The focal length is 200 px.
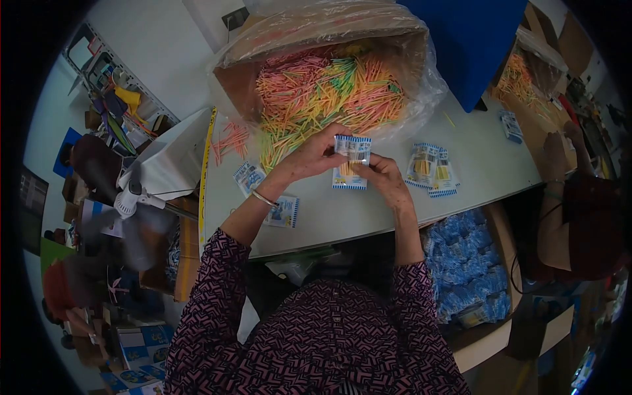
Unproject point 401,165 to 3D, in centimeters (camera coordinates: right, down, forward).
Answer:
(15.8, -9.0, 42.0)

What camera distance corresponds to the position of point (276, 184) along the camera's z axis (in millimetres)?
303

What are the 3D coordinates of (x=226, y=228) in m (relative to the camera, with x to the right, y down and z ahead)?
(-0.172, 0.037, 0.302)

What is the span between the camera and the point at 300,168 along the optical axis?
295 millimetres

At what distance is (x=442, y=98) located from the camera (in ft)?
1.171

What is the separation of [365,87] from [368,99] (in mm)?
34

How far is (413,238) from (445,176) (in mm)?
167

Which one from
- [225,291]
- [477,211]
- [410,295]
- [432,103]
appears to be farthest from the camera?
[477,211]

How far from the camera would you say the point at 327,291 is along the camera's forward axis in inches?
16.33

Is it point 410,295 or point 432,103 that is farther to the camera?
point 432,103

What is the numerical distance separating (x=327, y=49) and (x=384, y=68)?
0.746 ft

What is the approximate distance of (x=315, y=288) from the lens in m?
0.422

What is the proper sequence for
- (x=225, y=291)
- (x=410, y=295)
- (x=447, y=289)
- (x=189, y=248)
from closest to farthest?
(x=225, y=291), (x=410, y=295), (x=447, y=289), (x=189, y=248)

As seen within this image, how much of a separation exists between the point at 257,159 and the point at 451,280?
0.606 m

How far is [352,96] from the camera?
453mm

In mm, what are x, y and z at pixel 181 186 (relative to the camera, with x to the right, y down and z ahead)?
(-607, -80, 658)

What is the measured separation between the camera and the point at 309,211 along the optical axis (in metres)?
0.424

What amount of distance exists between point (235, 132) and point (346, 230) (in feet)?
1.391

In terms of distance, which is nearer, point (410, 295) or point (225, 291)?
point (225, 291)

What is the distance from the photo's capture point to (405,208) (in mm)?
327

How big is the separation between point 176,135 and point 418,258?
91.6 centimetres

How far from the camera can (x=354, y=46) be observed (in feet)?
1.578
